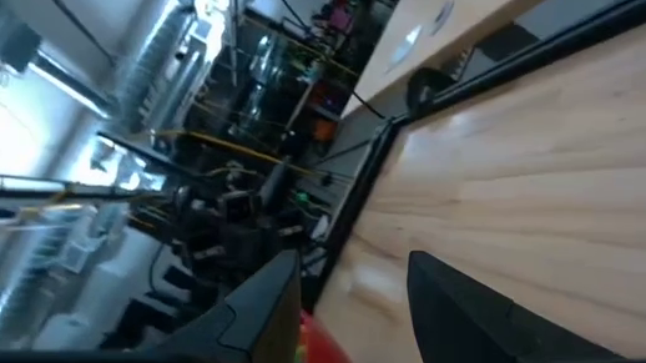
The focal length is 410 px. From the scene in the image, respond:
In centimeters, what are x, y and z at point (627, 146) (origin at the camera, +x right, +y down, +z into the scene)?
(21.0, -2.4, 28.0)

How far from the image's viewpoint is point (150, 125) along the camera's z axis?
4.94m

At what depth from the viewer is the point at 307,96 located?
5.31 metres

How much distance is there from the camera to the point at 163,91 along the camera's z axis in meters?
5.04

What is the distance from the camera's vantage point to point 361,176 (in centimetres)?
85.5

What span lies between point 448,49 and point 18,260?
4.71 m

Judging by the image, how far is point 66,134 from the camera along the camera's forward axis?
3907 millimetres

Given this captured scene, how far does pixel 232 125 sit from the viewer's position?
547.9 cm

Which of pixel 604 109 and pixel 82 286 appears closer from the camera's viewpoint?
pixel 604 109

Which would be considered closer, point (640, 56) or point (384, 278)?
point (640, 56)

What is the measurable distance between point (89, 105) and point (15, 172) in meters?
0.91

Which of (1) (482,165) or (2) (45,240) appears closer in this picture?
(1) (482,165)

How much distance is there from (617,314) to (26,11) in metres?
4.00

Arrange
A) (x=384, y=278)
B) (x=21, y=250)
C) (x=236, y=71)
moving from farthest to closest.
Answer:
(x=236, y=71), (x=21, y=250), (x=384, y=278)

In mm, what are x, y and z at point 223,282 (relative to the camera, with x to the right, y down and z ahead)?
(-151, 153, 610)

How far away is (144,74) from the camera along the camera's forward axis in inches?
182.60

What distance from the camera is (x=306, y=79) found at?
204.81 inches

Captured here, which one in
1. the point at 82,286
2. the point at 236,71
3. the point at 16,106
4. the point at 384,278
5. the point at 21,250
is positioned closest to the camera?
the point at 384,278

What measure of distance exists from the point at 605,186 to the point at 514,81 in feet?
0.75

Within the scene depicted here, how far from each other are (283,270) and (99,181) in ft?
16.55

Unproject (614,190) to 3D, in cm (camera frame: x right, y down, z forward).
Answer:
(19.6, 0.6, 27.3)

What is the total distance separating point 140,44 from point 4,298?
115.81 inches

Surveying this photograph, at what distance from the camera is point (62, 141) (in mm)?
3888
